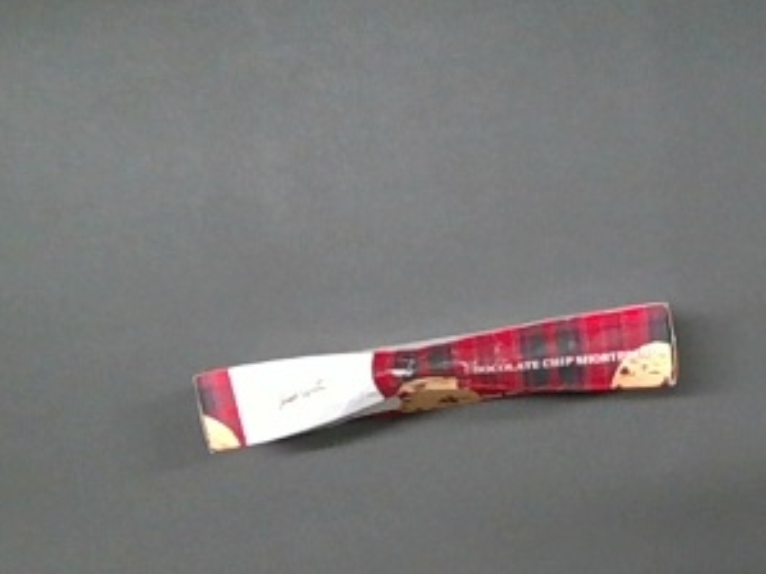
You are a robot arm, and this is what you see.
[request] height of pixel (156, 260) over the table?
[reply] Its height is 0.000 m.
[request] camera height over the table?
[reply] It's 0.556 m up.
